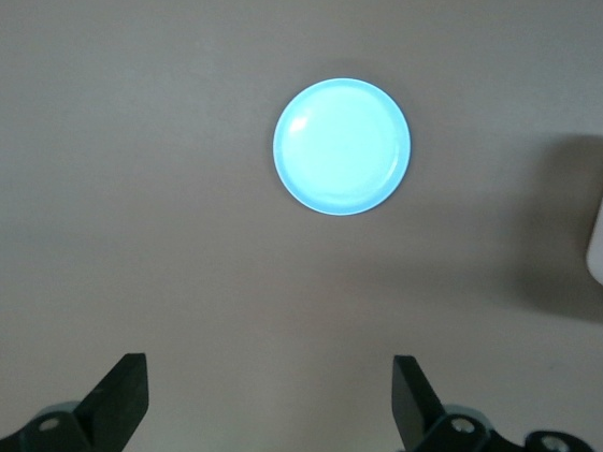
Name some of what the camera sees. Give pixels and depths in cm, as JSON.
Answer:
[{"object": "blue plate", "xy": [342, 147], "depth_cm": 58.2}]

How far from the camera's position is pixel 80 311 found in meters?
0.668

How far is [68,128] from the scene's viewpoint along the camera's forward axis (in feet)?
2.017

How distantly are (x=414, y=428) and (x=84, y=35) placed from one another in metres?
0.669

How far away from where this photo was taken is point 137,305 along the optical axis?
658 mm

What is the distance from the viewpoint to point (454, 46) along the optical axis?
555 millimetres

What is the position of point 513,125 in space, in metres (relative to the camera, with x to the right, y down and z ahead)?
(0.289, -0.138, 0.567)

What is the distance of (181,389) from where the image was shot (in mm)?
679

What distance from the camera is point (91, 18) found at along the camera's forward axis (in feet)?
1.915

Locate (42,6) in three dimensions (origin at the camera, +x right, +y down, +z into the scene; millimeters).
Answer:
(-373, -316, 586)

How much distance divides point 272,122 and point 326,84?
0.092 m

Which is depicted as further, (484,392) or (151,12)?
(484,392)

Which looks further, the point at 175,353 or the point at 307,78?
the point at 175,353

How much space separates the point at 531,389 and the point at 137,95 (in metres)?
0.734

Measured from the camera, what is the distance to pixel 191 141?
1.983ft

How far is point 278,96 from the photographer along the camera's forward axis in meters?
0.583

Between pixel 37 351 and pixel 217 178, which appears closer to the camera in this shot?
pixel 217 178

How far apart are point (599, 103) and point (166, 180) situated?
61.0 centimetres
